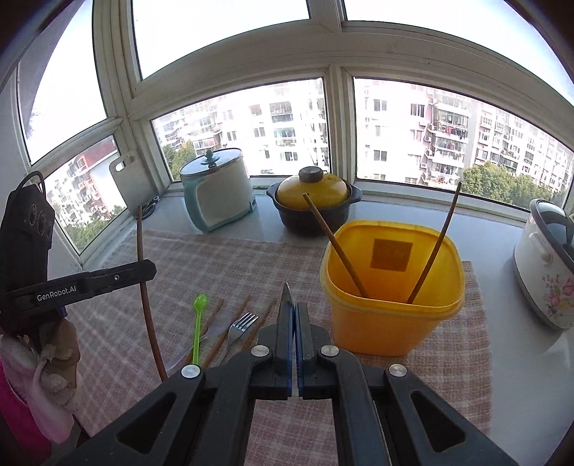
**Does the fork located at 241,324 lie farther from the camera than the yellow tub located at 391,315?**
yep

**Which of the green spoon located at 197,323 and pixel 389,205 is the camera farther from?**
pixel 389,205

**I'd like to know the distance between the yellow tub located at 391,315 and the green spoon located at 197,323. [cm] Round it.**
30 cm

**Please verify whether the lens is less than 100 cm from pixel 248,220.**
yep

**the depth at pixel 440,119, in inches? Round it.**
15 in

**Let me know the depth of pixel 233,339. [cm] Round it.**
30 cm

